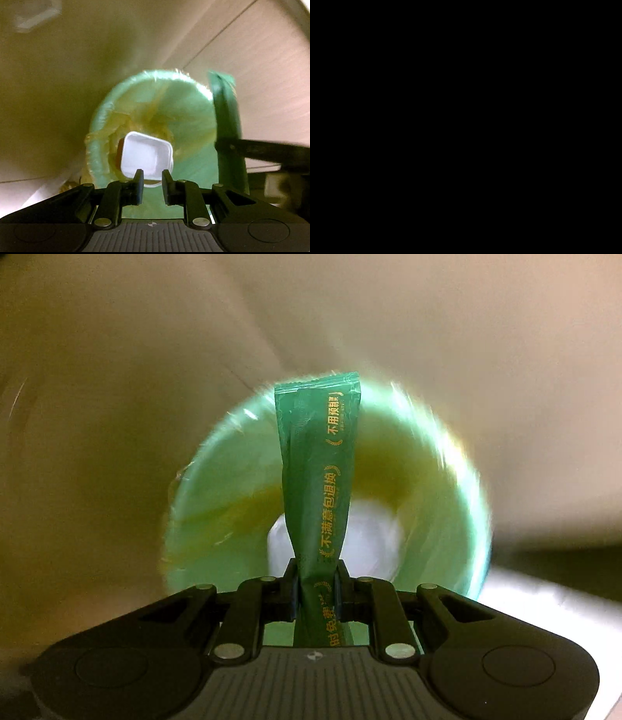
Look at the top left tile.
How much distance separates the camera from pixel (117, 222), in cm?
Roughly 5.9 cm from the viewpoint.
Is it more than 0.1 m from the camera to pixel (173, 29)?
yes
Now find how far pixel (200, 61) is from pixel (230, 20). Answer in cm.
Around 12.4 cm.
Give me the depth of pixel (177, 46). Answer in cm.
Pixel (177, 46) sits about 31.0 cm away.
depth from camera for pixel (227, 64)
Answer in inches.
Looks like 11.9 in.
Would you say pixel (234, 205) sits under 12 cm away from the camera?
yes
